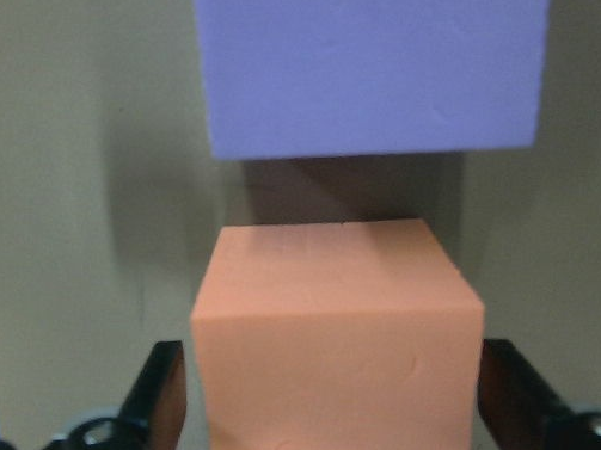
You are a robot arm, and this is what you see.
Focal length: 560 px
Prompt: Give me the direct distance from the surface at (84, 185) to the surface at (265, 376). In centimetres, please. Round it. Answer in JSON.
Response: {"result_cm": 8}

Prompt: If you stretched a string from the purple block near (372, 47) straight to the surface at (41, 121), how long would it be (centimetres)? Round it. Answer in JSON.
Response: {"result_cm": 11}

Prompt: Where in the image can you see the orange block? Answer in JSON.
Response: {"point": [337, 357]}

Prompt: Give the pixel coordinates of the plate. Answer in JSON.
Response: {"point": null}

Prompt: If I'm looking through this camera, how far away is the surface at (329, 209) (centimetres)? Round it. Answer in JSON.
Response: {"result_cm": 17}

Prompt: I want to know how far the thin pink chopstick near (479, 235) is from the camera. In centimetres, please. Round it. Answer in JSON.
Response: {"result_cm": null}

